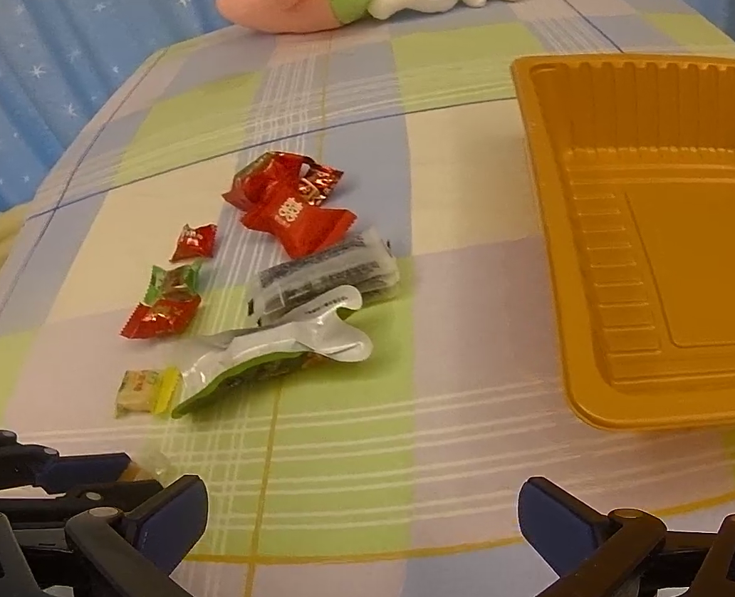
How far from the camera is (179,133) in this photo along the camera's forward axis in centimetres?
52.1

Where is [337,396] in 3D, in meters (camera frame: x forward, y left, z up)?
(0.266, 0.015, -0.049)

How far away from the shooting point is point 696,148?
0.325 m

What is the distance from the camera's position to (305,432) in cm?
25.6

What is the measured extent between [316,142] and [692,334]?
0.321m

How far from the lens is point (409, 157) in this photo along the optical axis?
38.8 cm

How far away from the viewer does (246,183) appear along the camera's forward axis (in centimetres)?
36.0

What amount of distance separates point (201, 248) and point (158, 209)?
0.347ft

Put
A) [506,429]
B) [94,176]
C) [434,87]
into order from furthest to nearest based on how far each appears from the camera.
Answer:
[94,176] → [434,87] → [506,429]

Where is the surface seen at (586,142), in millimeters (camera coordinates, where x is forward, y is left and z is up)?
(344, -153, 113)

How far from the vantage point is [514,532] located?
19.9 cm

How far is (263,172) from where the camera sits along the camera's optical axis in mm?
367

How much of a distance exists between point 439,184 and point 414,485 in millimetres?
211

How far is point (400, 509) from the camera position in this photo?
218 mm

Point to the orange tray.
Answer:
[558,261]

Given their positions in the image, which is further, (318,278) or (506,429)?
(318,278)

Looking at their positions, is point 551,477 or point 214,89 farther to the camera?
point 214,89

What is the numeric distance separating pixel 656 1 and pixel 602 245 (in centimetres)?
47.9
